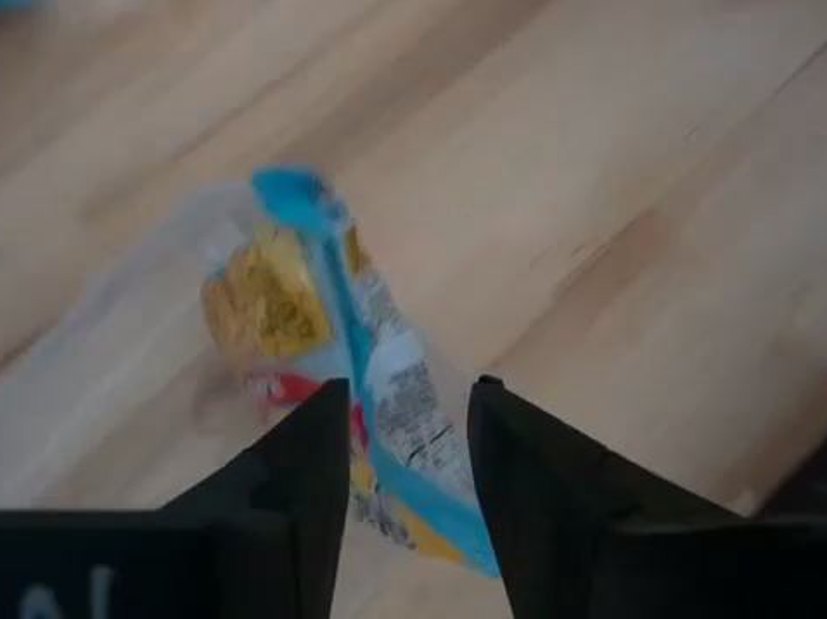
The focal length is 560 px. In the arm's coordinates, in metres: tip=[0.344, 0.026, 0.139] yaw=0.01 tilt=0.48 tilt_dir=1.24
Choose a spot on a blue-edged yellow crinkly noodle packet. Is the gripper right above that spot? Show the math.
Blue-edged yellow crinkly noodle packet: pixel (303, 317)
Where the gripper would land: (387, 402)
Gap right in the image ≈ -0.020 m
Gap up in the image ≈ 0.021 m
Image right, in the arm's axes = (cos(yaw), sin(yaw)) = (cos(0.01), sin(0.01)) = (1.000, 0.010)
Image up, in the arm's axes = (-sin(yaw), cos(yaw)) = (-0.010, 1.000)
Move = gap right * image right + gap up * image up = -0.020 * (1.000, 0.010) + 0.021 * (-0.010, 1.000) = (-0.020, 0.021) m
Target = tip + move = (0.344, 0.026) + (-0.020, 0.021) = (0.324, 0.047) m
Distance to move = sqrt((-0.020)^2 + 0.021^2) = 0.029 m
Lined up (within 0.02 m)? 0.029 >= 0.02, so no
